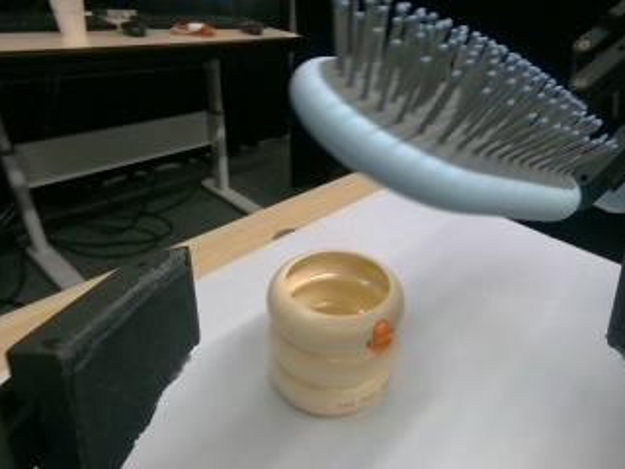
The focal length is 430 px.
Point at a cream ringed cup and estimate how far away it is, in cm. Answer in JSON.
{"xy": [334, 331], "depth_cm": 28.1}
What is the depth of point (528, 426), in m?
0.342
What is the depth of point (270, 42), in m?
1.273
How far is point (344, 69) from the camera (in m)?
0.114
